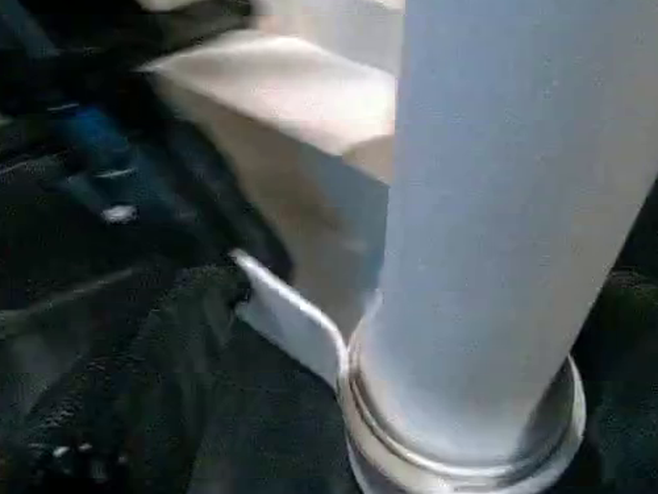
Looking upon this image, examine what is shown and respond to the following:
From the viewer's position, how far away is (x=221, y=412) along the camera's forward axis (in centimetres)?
15.9

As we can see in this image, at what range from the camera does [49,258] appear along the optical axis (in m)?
0.209

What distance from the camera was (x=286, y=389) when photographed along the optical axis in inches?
6.43

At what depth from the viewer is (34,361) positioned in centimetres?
17.5

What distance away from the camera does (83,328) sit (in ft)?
0.574

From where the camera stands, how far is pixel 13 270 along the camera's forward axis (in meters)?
0.207
